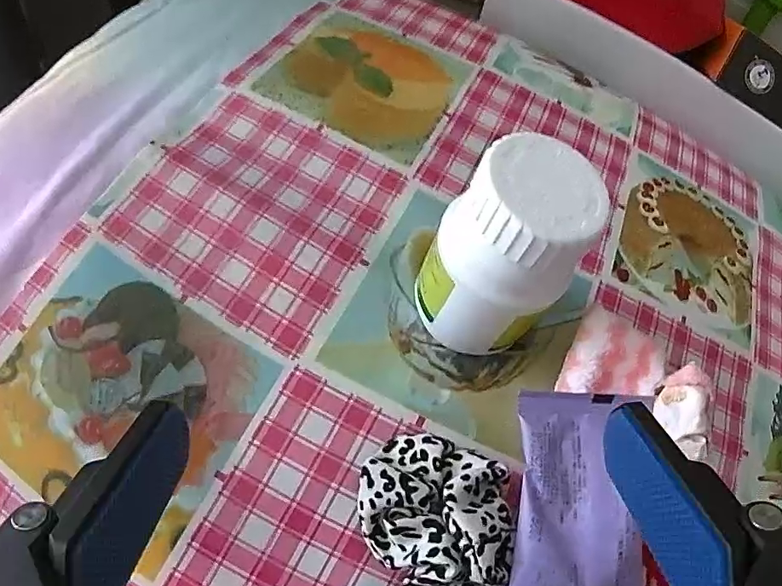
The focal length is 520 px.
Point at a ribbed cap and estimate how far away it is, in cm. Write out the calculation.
Pixel: (506, 246)
Edges: (479, 163), (595, 241)
Apparent span = sqrt((595 - 479)**2 + (241 - 163)**2) = 140 px
Physical span ~ 4.6 cm
Distance = focal length * physical span / apparent span = 520 * 4.6 / 140 = 17.1 cm
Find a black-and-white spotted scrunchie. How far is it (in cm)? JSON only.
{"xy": [438, 527], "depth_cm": 17.0}
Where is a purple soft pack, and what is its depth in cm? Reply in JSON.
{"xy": [570, 519], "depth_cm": 16.9}
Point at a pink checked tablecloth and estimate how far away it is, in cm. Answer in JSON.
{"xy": [259, 203], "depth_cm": 25.6}
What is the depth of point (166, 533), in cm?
17.3
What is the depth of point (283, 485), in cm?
19.6
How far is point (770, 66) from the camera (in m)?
0.328
